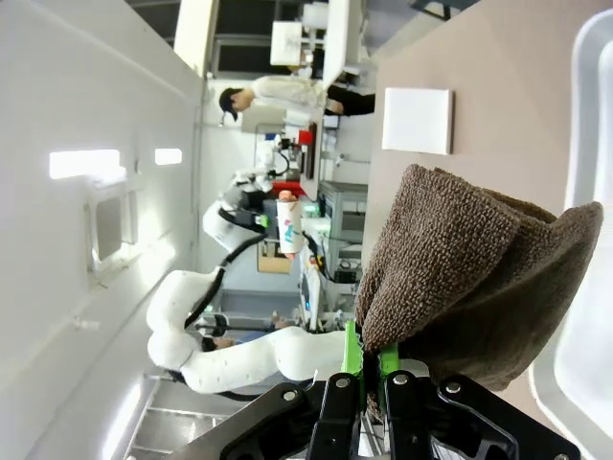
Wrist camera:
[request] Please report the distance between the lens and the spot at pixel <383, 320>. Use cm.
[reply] The depth is 11.4 centimeters.
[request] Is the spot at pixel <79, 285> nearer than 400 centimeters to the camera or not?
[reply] Yes
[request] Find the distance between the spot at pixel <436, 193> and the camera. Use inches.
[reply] It's about 4.1 inches away.
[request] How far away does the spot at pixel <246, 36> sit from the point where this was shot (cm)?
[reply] The camera is 451.0 centimeters from the spot at pixel <246, 36>.
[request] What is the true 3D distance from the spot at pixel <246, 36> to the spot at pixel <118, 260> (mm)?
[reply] ~3668 millimeters
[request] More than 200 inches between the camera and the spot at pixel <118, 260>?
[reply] No
